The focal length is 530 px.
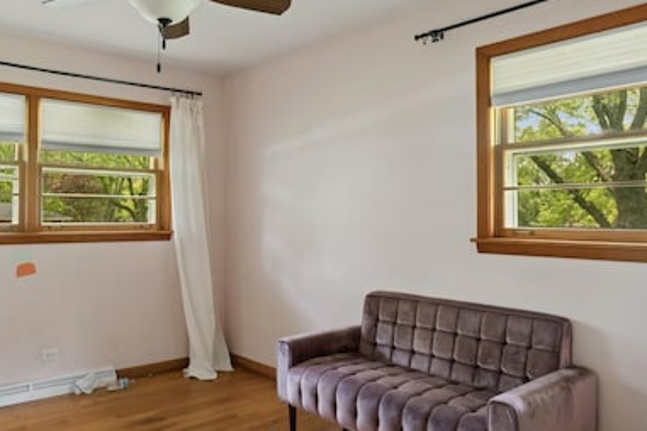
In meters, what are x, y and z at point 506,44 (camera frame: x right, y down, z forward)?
(0.97, -0.93, 3.06)

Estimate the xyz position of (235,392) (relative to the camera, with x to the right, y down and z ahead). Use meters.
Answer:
(-0.68, 1.34, 3.96)

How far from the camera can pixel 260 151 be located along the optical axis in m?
4.49

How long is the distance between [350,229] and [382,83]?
1.02 metres

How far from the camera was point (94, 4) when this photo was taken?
2.97 m

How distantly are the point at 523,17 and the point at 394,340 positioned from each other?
193 centimetres

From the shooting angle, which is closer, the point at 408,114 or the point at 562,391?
the point at 562,391

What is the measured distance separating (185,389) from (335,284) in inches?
55.3

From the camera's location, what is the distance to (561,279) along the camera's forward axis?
9.43 ft

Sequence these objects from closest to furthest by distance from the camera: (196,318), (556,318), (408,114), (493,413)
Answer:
(493,413)
(556,318)
(408,114)
(196,318)

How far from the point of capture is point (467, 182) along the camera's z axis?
10.5 feet

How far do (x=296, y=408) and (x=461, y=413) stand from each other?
1083 mm

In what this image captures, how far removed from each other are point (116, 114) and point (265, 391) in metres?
2.51

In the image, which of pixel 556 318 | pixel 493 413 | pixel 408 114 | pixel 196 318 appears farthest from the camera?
pixel 196 318

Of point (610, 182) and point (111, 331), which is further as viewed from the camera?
point (111, 331)

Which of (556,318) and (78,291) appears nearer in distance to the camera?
(556,318)

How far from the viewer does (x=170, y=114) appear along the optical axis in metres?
4.37

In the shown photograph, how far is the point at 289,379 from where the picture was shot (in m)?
3.09

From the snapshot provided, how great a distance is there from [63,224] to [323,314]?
210 cm

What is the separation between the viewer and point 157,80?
4283 millimetres

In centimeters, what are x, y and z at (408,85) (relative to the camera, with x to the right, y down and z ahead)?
(52, -83, 347)

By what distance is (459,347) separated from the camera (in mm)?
3027

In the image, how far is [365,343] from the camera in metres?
3.40
